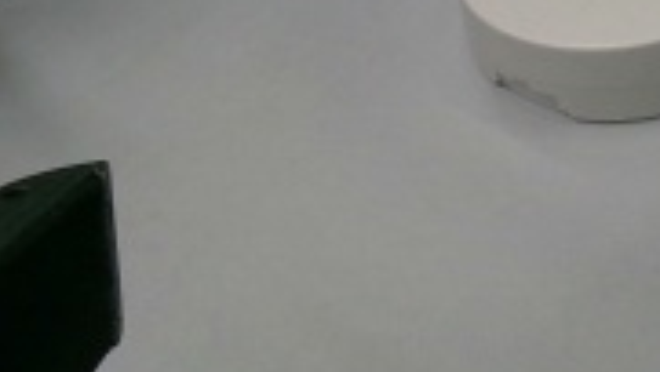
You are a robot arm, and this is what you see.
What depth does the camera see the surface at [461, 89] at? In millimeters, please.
255 mm
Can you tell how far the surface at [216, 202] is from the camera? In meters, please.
0.261 m
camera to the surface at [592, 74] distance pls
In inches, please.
8.3 in
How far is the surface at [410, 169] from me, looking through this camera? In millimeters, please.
241 mm
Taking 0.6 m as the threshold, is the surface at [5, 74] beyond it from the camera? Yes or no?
No
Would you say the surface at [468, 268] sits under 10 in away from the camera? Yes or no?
Yes
